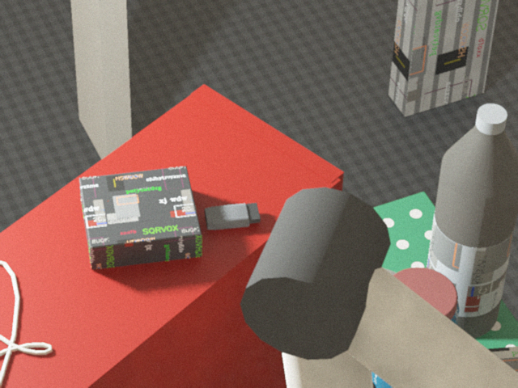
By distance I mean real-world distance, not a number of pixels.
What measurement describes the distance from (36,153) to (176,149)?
2.043 m

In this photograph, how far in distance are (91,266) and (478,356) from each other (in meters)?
0.325

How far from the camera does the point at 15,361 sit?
4.244 ft

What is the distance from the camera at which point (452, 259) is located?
6.134ft

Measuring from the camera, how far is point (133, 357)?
1310 millimetres

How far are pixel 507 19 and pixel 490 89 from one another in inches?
9.23

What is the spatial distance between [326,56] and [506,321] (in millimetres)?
1772

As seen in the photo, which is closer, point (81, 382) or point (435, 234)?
point (81, 382)

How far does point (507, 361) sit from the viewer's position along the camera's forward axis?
184.8cm

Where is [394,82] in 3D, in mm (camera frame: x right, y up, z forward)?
(279, 229, 3556)

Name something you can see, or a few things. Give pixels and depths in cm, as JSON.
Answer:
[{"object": "bottle", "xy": [477, 218], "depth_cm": 181.3}]

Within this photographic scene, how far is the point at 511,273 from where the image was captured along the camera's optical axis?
326.9 cm

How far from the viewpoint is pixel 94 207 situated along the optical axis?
1.369 meters

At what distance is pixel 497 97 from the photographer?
11.845 feet

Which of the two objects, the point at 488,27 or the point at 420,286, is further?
the point at 488,27

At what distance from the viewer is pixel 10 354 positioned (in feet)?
4.250

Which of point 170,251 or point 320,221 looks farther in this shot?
point 170,251

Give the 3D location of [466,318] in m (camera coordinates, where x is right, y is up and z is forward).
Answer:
(0.232, -0.140, 1.930)
